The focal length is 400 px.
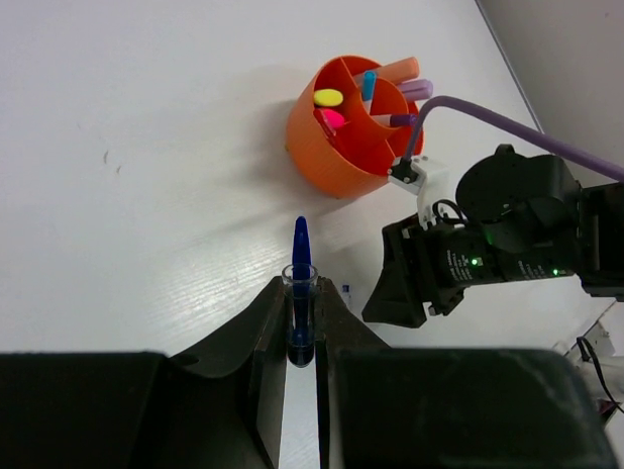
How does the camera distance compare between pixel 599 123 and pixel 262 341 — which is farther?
pixel 599 123

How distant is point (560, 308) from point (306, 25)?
604mm

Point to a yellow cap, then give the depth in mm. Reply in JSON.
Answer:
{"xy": [329, 98], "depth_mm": 400}

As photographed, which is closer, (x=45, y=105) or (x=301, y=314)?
(x=301, y=314)

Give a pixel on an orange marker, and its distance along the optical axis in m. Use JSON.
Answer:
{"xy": [400, 70], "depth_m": 0.446}

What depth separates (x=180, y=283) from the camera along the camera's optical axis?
1.281 ft

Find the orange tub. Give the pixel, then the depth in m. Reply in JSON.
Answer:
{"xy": [323, 148], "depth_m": 0.409}

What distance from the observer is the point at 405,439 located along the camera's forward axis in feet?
0.10

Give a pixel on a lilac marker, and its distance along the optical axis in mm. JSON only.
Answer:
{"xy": [417, 94], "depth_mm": 450}

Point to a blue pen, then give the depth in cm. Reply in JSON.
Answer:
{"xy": [301, 252], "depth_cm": 13.3}

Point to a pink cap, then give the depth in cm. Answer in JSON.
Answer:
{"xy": [333, 119], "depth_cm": 40.3}

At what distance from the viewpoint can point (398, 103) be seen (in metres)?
0.44

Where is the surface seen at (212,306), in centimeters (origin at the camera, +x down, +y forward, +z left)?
(7.3, 39.9, 10.0)

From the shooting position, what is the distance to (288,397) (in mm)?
408

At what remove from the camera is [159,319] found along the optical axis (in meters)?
0.37

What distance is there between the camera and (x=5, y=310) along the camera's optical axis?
1.063ft

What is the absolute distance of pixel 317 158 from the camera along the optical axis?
42.7cm

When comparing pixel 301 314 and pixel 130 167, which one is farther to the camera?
pixel 130 167

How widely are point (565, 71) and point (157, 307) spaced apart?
0.87 metres

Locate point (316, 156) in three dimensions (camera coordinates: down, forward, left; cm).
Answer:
(-8.4, 42.6, -0.5)

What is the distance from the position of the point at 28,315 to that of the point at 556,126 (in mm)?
950

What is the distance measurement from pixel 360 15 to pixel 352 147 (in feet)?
0.99

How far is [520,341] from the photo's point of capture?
0.58 metres
